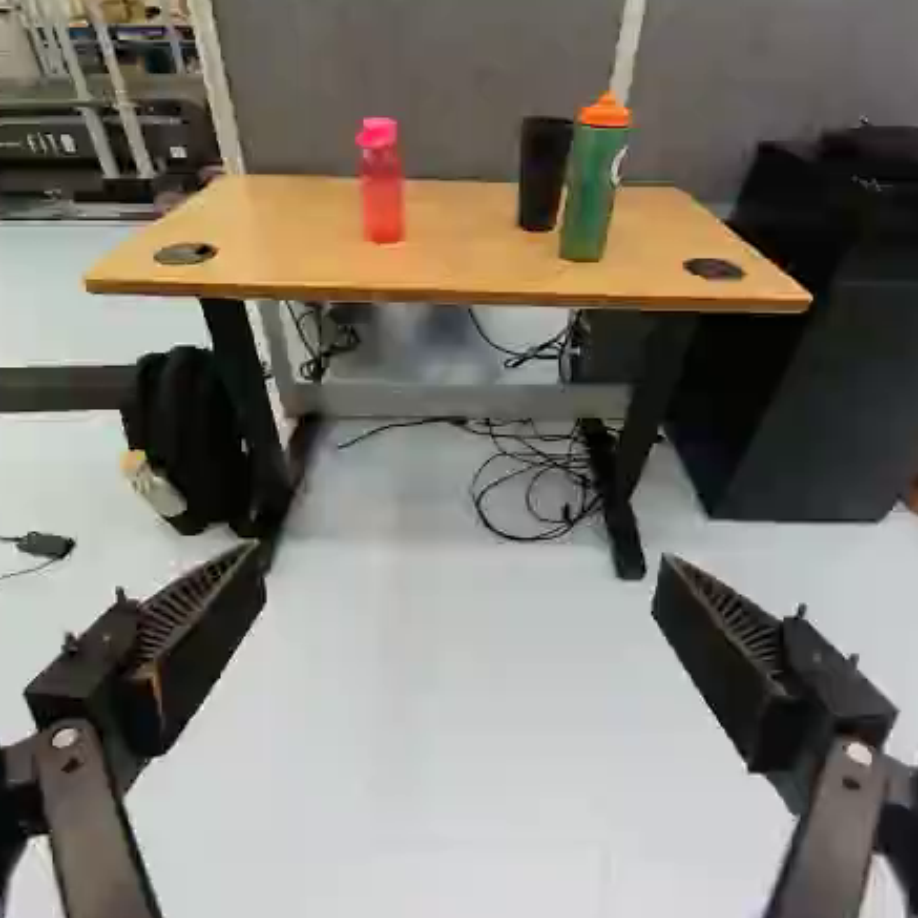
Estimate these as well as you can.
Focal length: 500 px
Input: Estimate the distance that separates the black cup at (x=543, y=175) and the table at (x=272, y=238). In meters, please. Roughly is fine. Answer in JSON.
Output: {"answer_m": 0.47}
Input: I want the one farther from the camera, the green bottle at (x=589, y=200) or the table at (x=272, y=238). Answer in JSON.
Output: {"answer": "table"}
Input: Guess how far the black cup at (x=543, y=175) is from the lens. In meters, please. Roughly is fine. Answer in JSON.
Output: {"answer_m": 0.83}
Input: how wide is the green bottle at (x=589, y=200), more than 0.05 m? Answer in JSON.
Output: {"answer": true}
